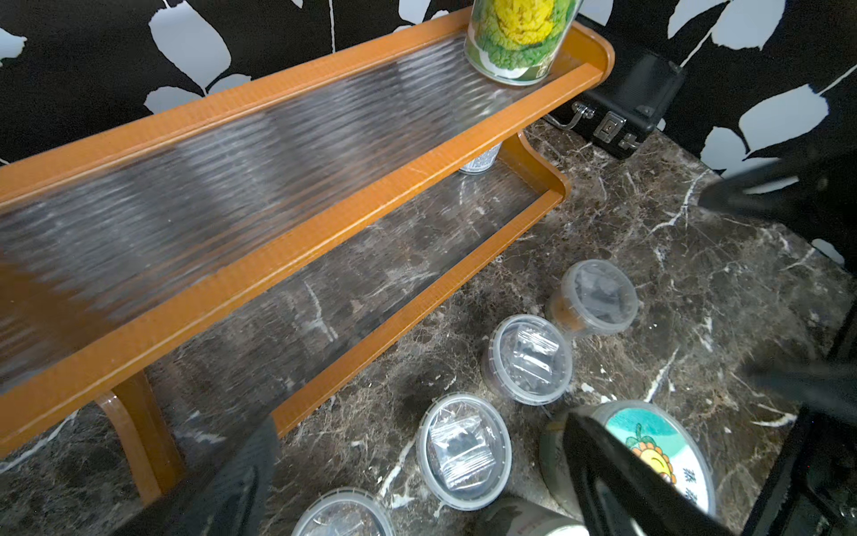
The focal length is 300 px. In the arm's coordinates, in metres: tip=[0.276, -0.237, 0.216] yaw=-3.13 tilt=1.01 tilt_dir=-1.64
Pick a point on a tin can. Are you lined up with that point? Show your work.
Tin can: pixel (516, 30)
Going straight down, the gripper lands at: (395, 444)
Offset right in the image: about 0.075 m
Offset up in the image: about 0.254 m
Image right, in the arm's axes = (cos(yaw), sin(yaw)) = (cos(-3.13), sin(-3.13)) = (-1.000, -0.012)
Image up, in the arm's axes = (-sin(yaw), cos(yaw)) = (0.012, -1.000)
Move = offset right * image right + offset up * image up = 0.075 * (-1.000, -0.012) + 0.254 * (0.012, -1.000) = (-0.072, -0.255) m
Goal = tip + move = (0.276, -0.237) + (-0.072, -0.255) = (0.204, -0.492) m
Distance to move = sqrt((-0.072)^2 + (-0.255)^2) = 0.265 m
Lined up (within 0.02 m)? 0.265 >= 0.02, so no
